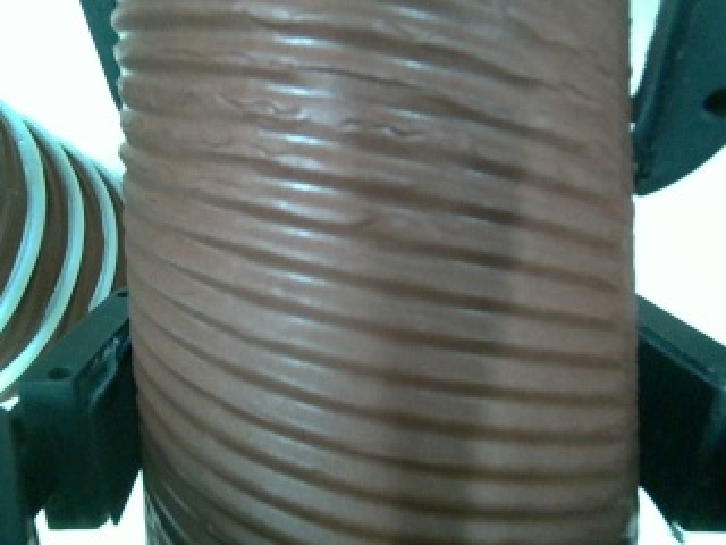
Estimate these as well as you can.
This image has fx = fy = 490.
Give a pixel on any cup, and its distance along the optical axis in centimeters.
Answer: [382, 282], 4.8 cm
